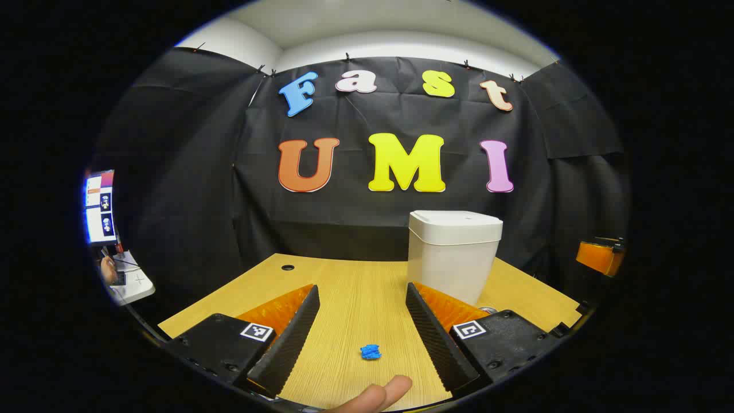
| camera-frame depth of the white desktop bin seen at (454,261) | 28.6 centimetres. |
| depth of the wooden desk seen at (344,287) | 49.4 centimetres. |
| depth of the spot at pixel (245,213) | 69.5 centimetres. |
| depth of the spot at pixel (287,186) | 71.2 centimetres. |
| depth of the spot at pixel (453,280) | 29.3 centimetres. |
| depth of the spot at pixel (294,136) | 71.9 centimetres. |
